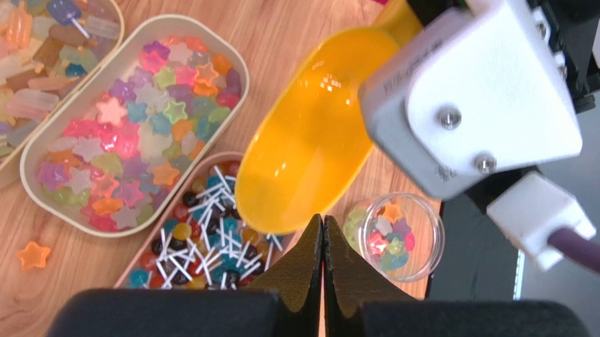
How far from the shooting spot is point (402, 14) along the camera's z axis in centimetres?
19.3

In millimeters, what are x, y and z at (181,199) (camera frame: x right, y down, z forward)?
(-101, 27, 322)

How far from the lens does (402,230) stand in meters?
0.377

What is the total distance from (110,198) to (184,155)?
68mm

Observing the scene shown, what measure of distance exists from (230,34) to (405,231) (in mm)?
270

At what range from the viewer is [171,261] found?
308 mm

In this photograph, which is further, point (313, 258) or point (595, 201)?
point (595, 201)

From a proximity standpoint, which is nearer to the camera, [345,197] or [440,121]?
[440,121]

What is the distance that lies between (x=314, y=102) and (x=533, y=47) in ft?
0.416

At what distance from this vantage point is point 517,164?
3.89 inches

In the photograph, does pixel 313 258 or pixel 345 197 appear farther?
pixel 345 197

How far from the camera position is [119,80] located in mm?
329

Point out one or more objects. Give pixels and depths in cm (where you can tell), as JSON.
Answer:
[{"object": "scoop bowl", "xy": [305, 165]}, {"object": "stick-candy tray", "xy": [196, 251], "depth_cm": 31.2}, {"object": "small clear jar", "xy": [391, 233]}]

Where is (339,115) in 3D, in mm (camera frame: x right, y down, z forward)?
(23, -30, 212)

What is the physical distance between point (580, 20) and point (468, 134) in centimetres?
8.5

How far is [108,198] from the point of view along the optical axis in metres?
0.306

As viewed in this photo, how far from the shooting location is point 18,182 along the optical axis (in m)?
0.307

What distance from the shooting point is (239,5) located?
1.271 ft
